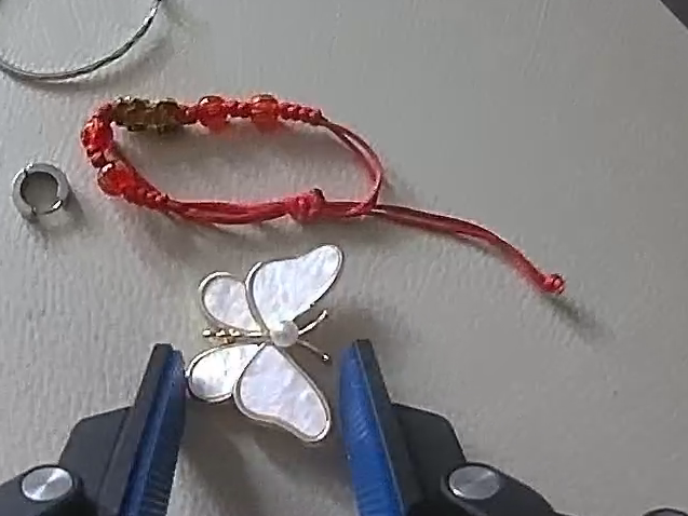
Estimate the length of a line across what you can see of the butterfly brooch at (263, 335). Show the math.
Real size ≈ 3.3 cm
Opposite edges: (257, 422), (269, 260)
Size in pixels = √((269 - 257)² + (422 - 260)²) = 162 px
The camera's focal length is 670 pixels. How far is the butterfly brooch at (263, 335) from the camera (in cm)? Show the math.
Depth = focal length · real size / size in pixels = 670 · 3.3 / 162 = 13.6 cm
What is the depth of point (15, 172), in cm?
14.6
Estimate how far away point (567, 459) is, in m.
0.121
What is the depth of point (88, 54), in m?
0.164
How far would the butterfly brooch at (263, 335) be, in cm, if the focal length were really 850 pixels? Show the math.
Depth = focal length · real size / size in pixels = 850 · 3.3 / 162 = 17.3 cm
